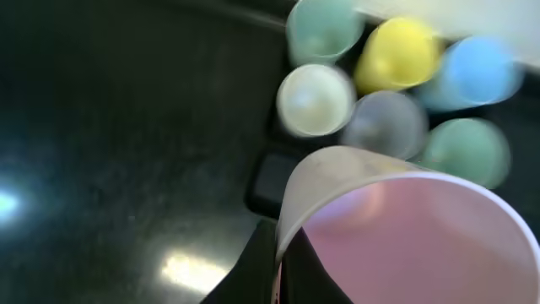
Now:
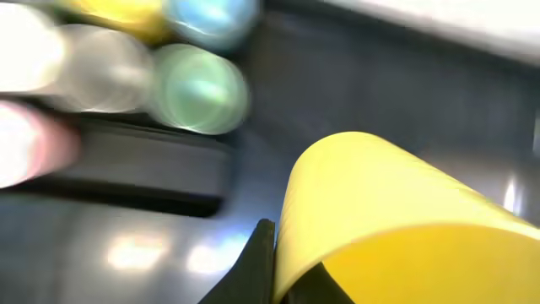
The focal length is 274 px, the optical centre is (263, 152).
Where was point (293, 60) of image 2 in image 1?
[507, 136]
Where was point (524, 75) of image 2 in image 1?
out of view
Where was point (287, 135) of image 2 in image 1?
hidden
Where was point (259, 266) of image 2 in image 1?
on the gripper
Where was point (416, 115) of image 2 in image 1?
out of view
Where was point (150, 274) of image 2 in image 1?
out of view
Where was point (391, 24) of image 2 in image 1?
out of view
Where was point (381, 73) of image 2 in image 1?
out of view
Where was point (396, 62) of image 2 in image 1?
out of view
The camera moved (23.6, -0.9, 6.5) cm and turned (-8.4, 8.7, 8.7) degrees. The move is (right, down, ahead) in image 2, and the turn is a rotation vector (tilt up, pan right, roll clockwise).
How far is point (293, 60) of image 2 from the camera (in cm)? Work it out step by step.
Same point in image 1: (507, 136)
Lens distortion: small
Without the rotation = (507, 136) rotated by (8.4, -8.7, -8.7) degrees = (439, 68)
Parallax in x = 439 − 293 = 146 px
Pixels from centre = 439 − 263 = 176 px
Depth = (focal length × move right − pixels from centre × move ahead) / parallax = (274 × 23.6 − 176 × 6.5) / 146 = (6466.4 − 1144) / 146 = 5322.4 / 146 = 36.5 cm
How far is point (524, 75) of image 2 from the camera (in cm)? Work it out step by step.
Same point in image 1: out of view, so can't triangulate
Depth by eye ≈ 42.5 cm
